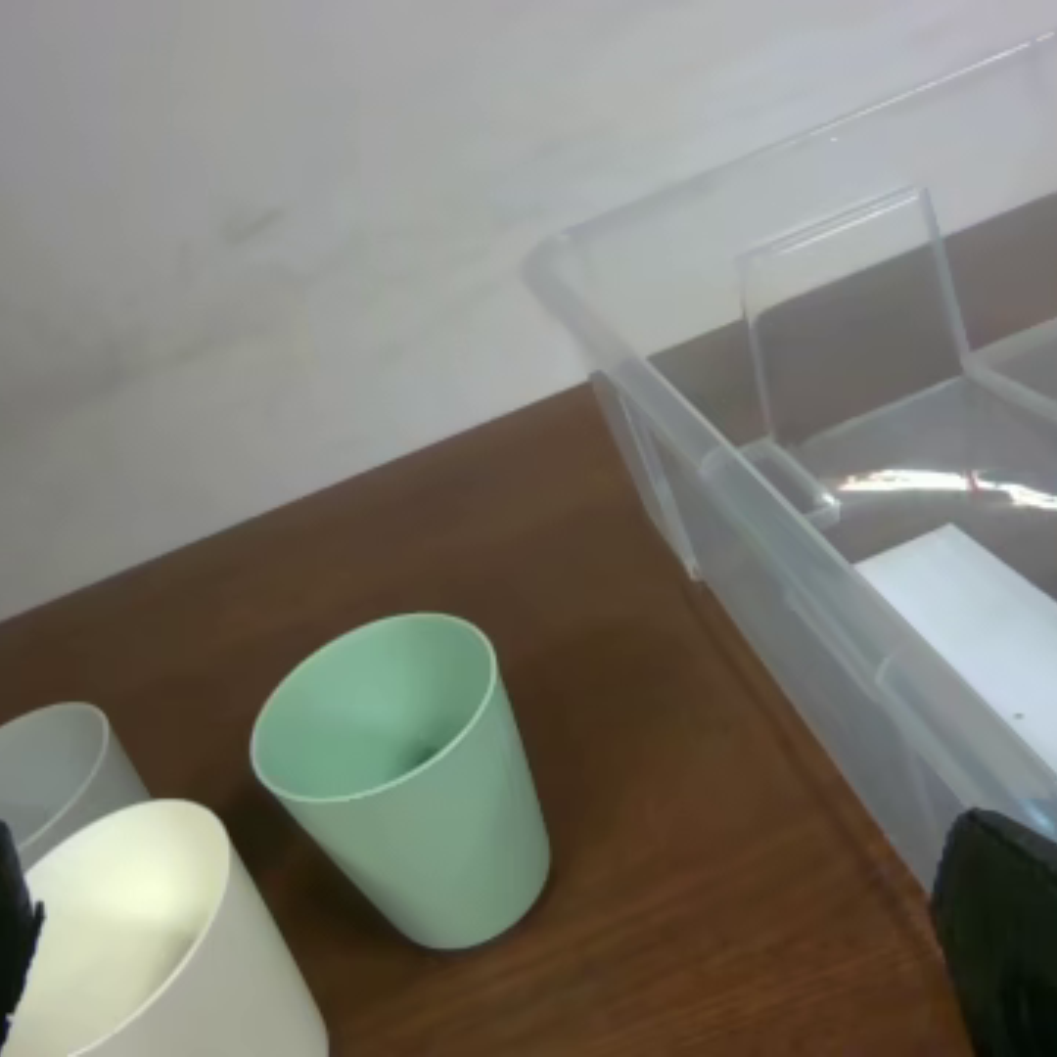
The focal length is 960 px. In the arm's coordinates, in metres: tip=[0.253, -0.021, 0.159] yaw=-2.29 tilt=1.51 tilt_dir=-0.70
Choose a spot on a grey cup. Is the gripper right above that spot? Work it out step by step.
Grey cup: pixel (7, 794)
Spot straight below the gripper: below the image
Gap right in the image ≈ -0.224 m
Gap up in the image ≈ 0.181 m
Image right, in the arm's axes = (cos(yaw), sin(yaw)) = (cos(-2.29), sin(-2.29)) = (-0.659, -0.752)
Image up, in the arm's axes = (-sin(yaw), cos(yaw)) = (0.752, -0.659)
Move = gap right * image right + gap up * image up = -0.224 * (-0.659, -0.752) + 0.181 * (0.752, -0.659) = (0.284, 0.049) m
New position = tip + move = (0.253, -0.021) + (0.284, 0.049) = (0.537, 0.028) m
Length of the move = sqrt(0.284^2 + 0.049^2) = 0.288 m
Lined up (within 0.02 m)? 0.288 >= 0.02, so no
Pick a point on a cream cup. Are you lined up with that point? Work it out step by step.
Cream cup: pixel (154, 941)
Spot straight below the gripper: below the image
Gap right in the image ≈ -0.155 m
Gap up in the image ≈ 0.121 m
Image right, in the arm's axes = (cos(yaw), sin(yaw)) = (cos(-2.29), sin(-2.29)) = (-0.659, -0.752)
Image up, in the arm's axes = (-sin(yaw), cos(yaw)) = (0.752, -0.659)
Move = gap right * image right + gap up * image up = -0.155 * (-0.659, -0.752) + 0.121 * (0.752, -0.659) = (0.193, 0.037) m
New position = tip + move = (0.253, -0.021) + (0.193, 0.037) = (0.446, 0.016) m
Length of the move = sqrt(0.193^2 + 0.037^2) = 0.197 m
Lined up (within 0.02 m)? 0.197 >= 0.02, so no
